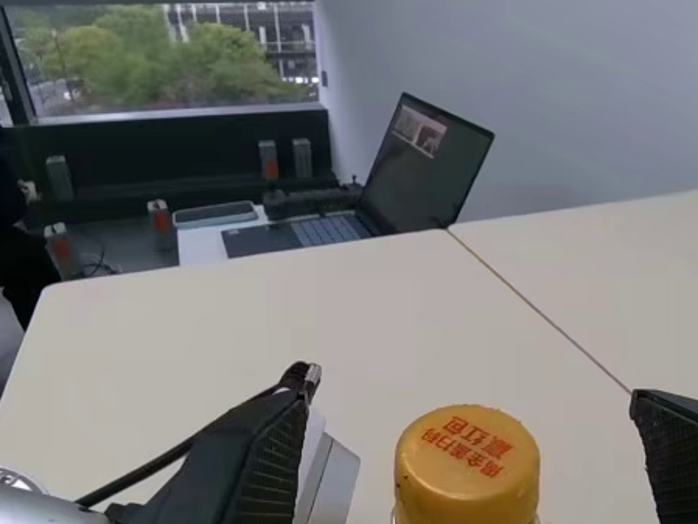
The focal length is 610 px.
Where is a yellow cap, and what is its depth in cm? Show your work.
Pixel: (465, 459)
Edge pixels: (397, 492), (537, 492)
Span in the image = 537 - 397 = 140 px
Physical span ≈ 2.5 cm
Depth = focal length × physical span / span in the image = 610 × 2.5 / 140 = 10.9 cm
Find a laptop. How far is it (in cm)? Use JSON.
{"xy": [431, 157], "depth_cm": 91.3}
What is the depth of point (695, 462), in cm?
8.3
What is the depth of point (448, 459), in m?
0.11
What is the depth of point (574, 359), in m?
0.43
